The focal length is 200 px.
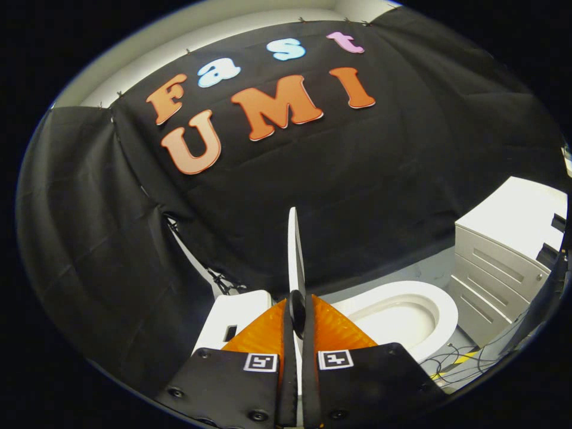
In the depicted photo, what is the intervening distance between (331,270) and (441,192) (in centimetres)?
108.2

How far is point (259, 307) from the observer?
53.1 centimetres

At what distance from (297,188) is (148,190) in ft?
3.10

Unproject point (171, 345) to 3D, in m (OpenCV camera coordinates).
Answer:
(-0.638, 0.790, 0.670)

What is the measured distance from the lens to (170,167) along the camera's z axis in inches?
40.34

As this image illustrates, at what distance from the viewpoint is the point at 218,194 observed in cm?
109.9

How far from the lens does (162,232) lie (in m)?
1.09

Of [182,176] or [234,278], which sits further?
[234,278]

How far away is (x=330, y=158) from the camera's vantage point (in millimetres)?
1017

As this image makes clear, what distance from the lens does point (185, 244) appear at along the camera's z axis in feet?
4.04

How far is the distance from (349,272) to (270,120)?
1305mm

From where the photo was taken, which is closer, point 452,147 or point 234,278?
point 452,147

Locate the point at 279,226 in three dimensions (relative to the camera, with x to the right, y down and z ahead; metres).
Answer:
(-0.039, 0.085, 1.195)

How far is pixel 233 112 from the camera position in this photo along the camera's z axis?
2.906 feet

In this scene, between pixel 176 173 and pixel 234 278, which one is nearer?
pixel 176 173

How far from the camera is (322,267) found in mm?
1351

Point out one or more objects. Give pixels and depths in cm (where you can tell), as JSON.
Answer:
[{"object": "white toilet bowl", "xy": [435, 310], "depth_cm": 41.8}, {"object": "white toilet lid", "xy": [294, 250]}]

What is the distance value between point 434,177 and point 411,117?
50.2 centimetres
